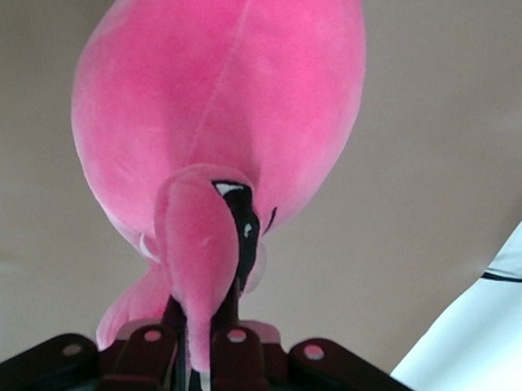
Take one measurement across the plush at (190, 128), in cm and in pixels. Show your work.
Physical span ≈ 11.1 cm
Endpoints: (79, 60), (307, 199)
Span in pixels = √((307 − 79)² + (199 − 60)²) = 267 px
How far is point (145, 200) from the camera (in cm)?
17.1
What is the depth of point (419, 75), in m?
0.539
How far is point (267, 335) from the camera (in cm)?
12.8
